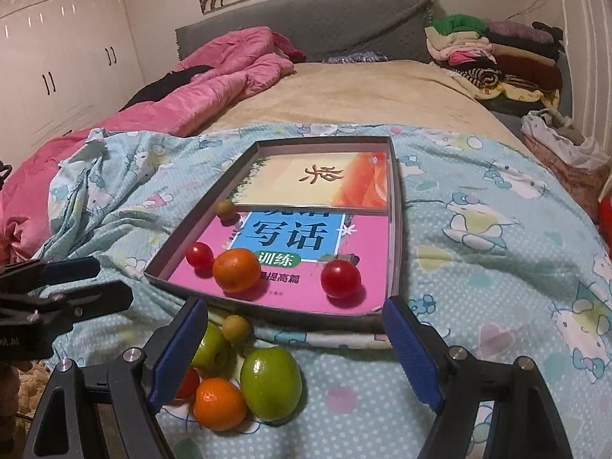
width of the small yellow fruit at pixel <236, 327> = 2.4 centimetres.
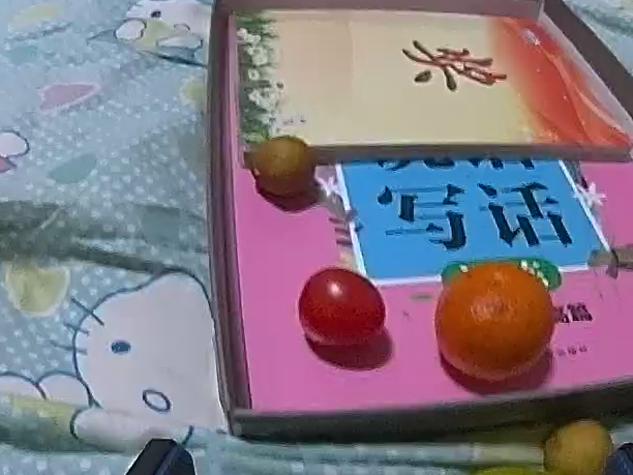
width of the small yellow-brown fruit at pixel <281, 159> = 2.6 centimetres.
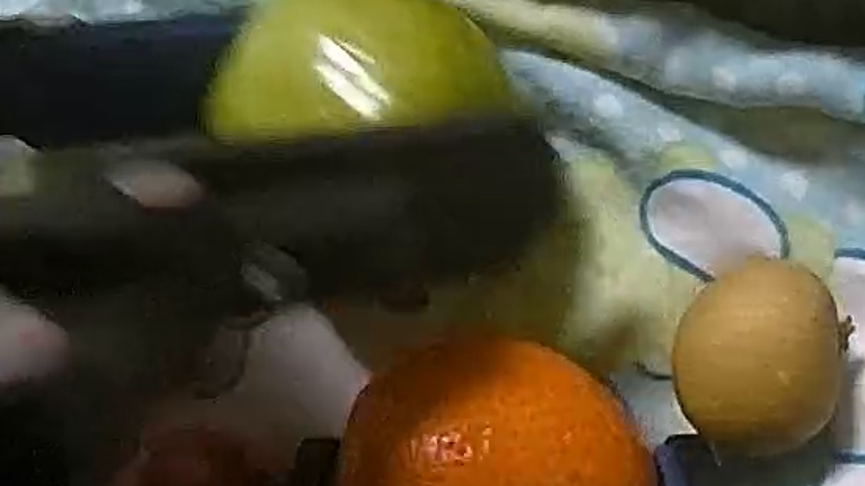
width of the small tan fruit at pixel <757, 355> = 2.2 centimetres.
